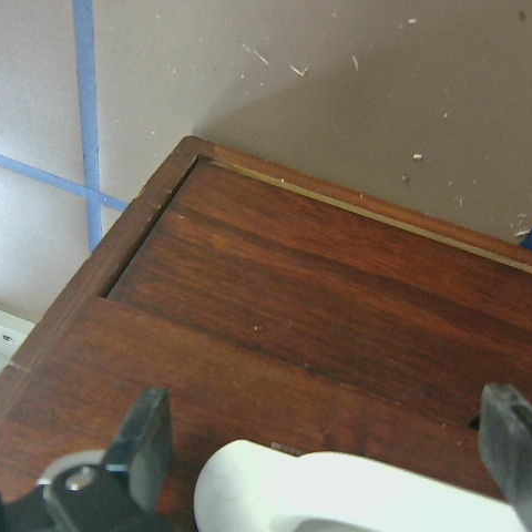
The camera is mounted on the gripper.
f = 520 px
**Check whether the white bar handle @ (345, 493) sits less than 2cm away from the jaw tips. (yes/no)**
no

